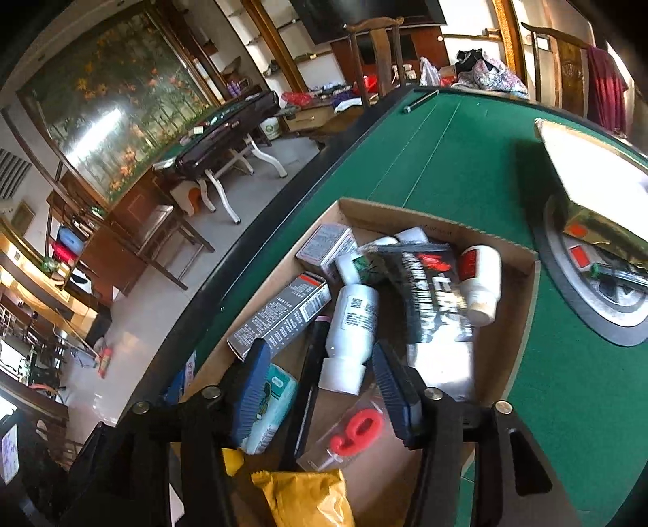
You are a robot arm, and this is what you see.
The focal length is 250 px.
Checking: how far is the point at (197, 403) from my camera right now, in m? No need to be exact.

0.07

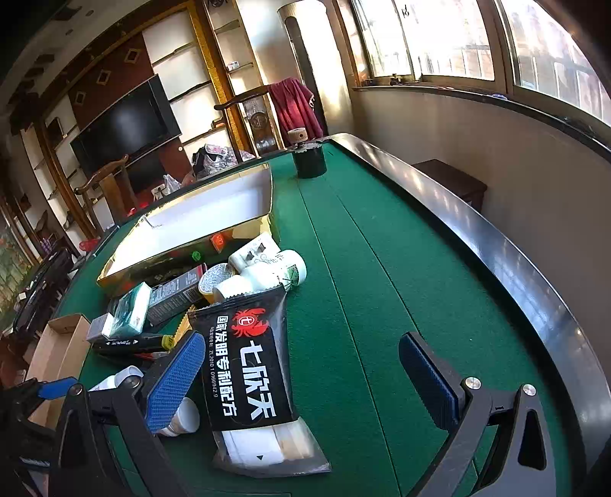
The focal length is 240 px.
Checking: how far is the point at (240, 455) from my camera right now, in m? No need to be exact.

0.09

